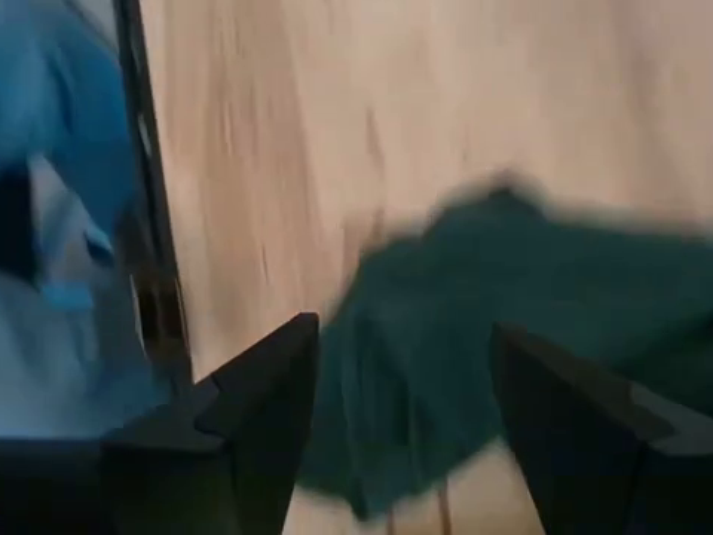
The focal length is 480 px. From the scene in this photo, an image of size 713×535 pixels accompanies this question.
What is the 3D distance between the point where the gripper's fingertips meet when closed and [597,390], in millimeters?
45

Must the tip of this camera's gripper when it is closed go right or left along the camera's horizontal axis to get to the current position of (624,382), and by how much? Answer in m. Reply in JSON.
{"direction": "right", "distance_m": 0.031}

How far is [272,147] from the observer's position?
30.4cm

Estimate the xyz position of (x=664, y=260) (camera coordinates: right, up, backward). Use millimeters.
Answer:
(147, 3, -227)

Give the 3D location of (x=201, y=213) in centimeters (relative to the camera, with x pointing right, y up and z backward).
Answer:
(-9.7, 3.4, -30.3)

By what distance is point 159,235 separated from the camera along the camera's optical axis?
29.9cm

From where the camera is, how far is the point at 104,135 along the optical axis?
0.326m

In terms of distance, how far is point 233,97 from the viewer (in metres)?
0.313

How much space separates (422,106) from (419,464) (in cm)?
20.4

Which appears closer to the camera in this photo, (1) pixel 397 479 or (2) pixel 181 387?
(1) pixel 397 479

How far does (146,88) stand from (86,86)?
0.150ft

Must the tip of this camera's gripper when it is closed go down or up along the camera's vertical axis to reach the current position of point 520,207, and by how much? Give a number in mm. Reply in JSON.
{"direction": "up", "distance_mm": 51}

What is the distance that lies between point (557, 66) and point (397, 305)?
183mm

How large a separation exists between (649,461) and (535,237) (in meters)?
0.198

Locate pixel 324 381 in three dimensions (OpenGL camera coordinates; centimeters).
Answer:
(-1.6, -5.8, -24.9)

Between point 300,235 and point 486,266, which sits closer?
point 486,266

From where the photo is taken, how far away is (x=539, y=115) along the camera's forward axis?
0.940 feet

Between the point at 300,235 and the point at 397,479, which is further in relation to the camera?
the point at 300,235

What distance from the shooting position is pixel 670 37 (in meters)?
0.285

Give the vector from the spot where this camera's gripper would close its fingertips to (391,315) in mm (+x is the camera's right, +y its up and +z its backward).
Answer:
(5, -4, -119)

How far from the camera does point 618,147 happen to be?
27.8cm

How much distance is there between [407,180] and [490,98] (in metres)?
0.071

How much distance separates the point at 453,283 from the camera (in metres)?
0.233

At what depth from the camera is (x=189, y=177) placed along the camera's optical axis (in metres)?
0.308

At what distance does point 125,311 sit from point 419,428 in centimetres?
16.5
